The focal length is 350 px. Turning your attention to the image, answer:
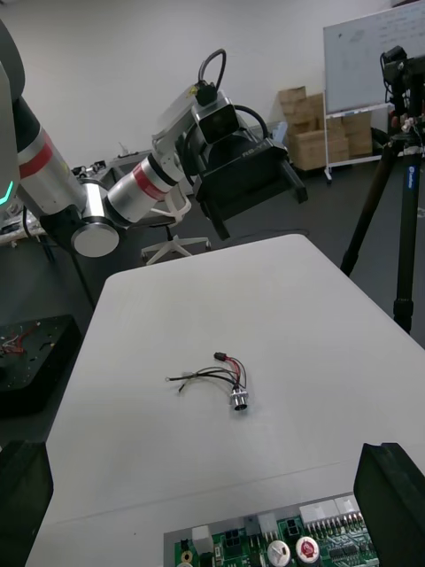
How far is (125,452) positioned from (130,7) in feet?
15.69

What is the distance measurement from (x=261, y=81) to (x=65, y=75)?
93.76 inches

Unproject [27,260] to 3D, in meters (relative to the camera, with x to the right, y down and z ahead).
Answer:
(-2.121, -0.289, 4.087)

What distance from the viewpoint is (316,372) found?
2.199 feet

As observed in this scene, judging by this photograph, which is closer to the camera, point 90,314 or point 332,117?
point 90,314

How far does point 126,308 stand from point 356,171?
4425 mm

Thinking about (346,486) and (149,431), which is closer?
(346,486)

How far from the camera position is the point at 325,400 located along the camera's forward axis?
0.61 metres

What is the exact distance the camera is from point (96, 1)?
3.81 m

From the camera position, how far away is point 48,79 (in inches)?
160.55

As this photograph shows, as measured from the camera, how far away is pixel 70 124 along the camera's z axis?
430.9 cm

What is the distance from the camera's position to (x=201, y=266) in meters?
1.22

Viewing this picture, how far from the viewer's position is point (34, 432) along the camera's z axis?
1701mm

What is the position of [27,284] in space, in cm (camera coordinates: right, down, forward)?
(-178.2, 0.3, 341.7)

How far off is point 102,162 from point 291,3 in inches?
114.54

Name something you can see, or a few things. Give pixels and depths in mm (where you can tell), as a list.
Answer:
- socket (239, 400): 626 mm
- wire harness (217, 376)
- green circuit board (275, 539): 288 mm

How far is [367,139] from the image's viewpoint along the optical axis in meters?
4.44

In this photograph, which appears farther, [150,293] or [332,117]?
[332,117]
